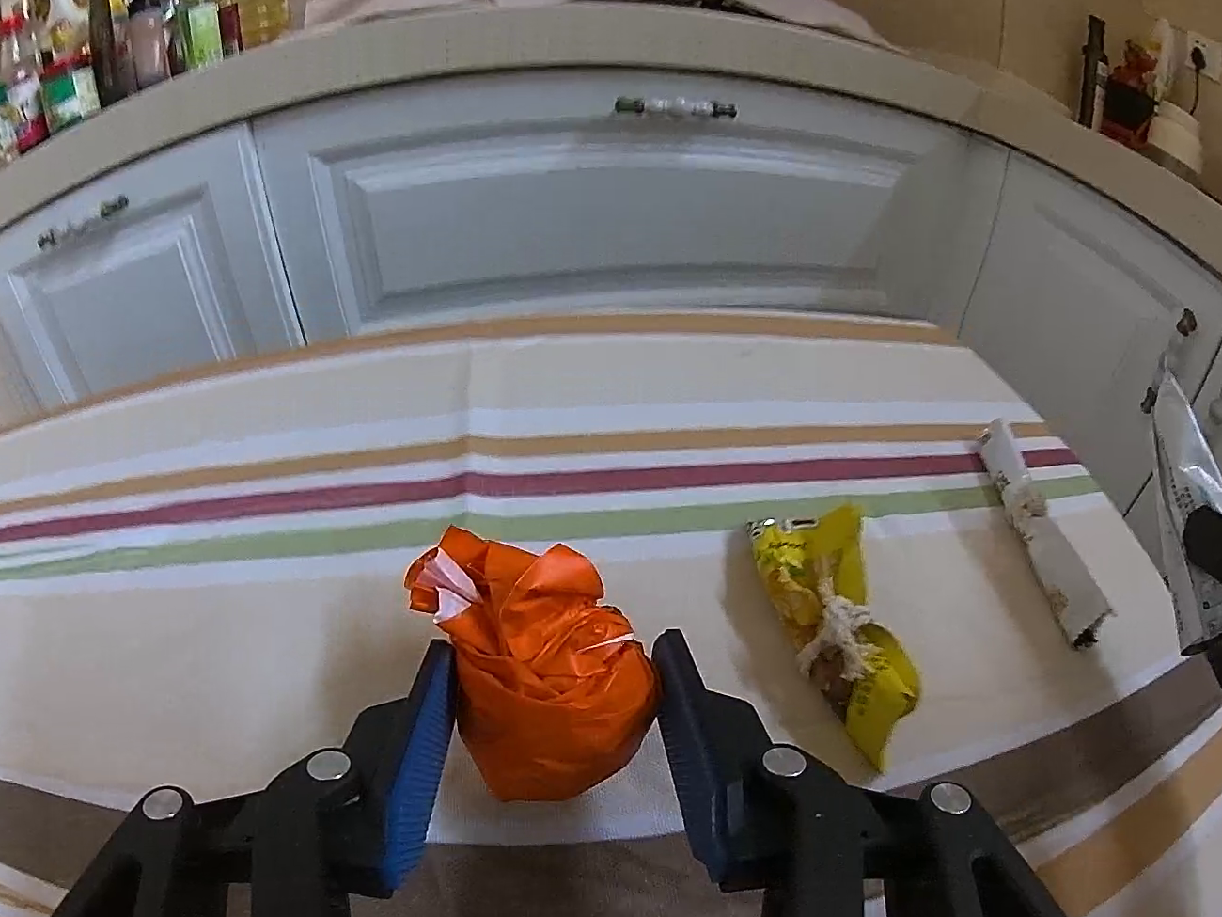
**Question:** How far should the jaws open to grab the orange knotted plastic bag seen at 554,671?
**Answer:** 3.3 cm

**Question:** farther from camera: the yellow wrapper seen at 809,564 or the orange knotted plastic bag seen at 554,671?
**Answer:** The yellow wrapper

